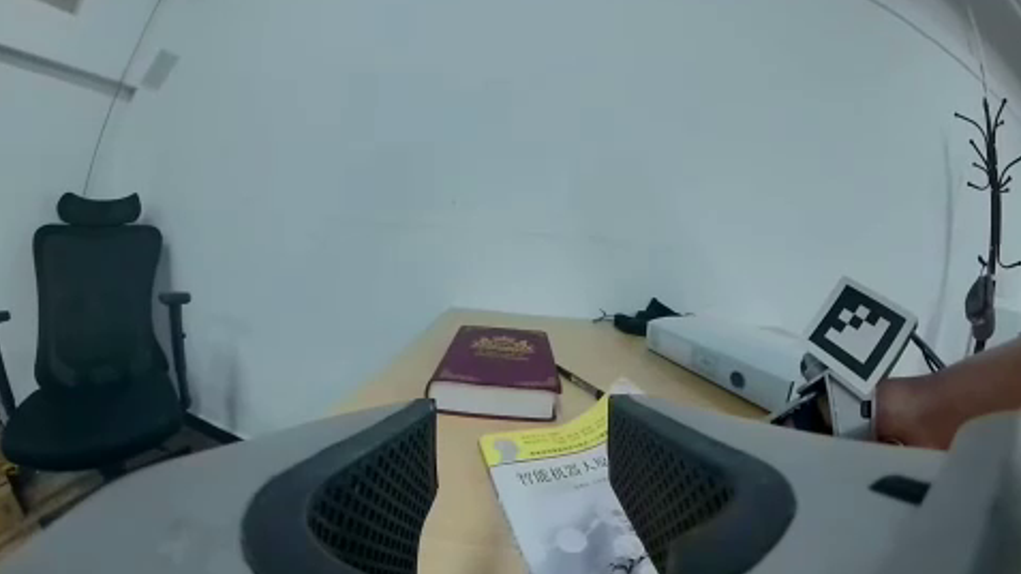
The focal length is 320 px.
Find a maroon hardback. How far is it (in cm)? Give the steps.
Position in the image: (484, 356)
Opposite edges: (444, 358), (553, 360)
Span in pixels = sqrt((553 - 444)^2 + (360 - 358)^2) = 109 px
True span: about 15.0 cm
Distance from the camera = focal length * true span / span in pixels = 320 * 15.0 / 109 = 44.0 cm
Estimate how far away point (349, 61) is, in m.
0.851
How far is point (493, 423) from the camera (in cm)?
34.5
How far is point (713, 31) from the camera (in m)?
0.802
